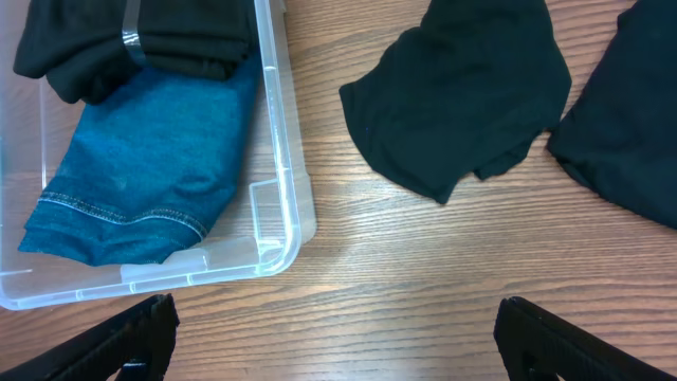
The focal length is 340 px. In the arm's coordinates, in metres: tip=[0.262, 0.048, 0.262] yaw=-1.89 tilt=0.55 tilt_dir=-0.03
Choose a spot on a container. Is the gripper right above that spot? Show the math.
Container: at (264, 228)
Spot straight below the gripper: (381, 248)
Error right in the image ≈ -0.130 m
Error up in the image ≈ 0.021 m
Image right, in the arm's axes = (cos(yaw), sin(yaw)) = (cos(-1.89), sin(-1.89)) = (-0.314, -0.949)
Image up, in the arm's axes = (-sin(yaw), cos(yaw)) = (0.949, -0.314)
Move = error right × image right + error up × image up = -0.130 × (-0.314, -0.949) + 0.021 × (0.949, -0.314) = (0.061, 0.117) m
Target = tip + move = (0.262, 0.048) + (0.061, 0.117) = (0.323, 0.165) m
Length of the move = √(0.061² + 0.117²) = 0.132 m
Lined up (within 0.02 m)? 0.132 ≥ 0.02, so no
